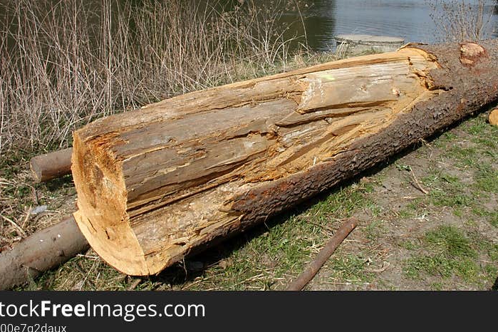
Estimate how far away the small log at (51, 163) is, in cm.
280.5
